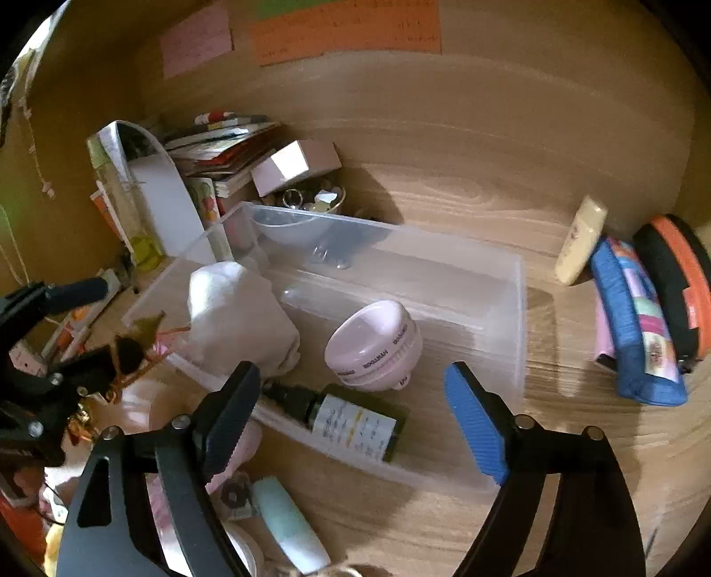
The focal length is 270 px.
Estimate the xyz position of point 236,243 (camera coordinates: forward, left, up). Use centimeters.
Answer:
(25.3, 11.3, 5.2)

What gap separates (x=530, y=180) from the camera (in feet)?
0.74

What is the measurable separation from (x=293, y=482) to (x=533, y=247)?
33.9cm

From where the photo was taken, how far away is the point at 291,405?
0.15 meters

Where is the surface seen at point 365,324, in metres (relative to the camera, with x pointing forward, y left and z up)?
(0.171, -0.009, -0.018)

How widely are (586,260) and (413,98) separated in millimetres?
239

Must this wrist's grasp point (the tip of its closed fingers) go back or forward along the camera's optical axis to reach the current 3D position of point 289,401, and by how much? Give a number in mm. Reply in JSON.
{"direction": "forward", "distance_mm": 25}

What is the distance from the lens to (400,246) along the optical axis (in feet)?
0.69

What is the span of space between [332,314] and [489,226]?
0.21 meters

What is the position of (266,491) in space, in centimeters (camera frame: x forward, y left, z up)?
(13.4, 5.3, -12.3)

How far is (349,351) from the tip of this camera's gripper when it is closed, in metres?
0.03

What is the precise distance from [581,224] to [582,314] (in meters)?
0.09

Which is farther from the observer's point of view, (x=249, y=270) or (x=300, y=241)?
(x=300, y=241)

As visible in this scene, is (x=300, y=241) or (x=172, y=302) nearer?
(x=172, y=302)

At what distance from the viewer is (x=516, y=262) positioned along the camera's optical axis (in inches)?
6.67

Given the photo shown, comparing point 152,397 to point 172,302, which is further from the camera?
point 172,302

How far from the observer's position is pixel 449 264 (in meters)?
0.20

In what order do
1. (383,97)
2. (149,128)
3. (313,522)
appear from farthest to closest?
(149,128) → (383,97) → (313,522)

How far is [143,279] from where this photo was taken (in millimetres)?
306

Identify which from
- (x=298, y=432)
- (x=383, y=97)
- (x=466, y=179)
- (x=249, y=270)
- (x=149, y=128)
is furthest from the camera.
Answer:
(x=149, y=128)

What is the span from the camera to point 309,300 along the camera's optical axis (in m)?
0.26

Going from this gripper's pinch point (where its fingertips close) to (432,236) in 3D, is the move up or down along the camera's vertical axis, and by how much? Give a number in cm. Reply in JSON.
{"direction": "up", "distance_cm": 7.9}

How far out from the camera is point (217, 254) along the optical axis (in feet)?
0.76

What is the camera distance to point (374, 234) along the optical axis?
211 mm

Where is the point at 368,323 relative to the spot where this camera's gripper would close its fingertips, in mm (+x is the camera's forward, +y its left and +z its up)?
(39, -10, 19)

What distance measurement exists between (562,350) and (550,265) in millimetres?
119

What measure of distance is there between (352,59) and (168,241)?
324 millimetres
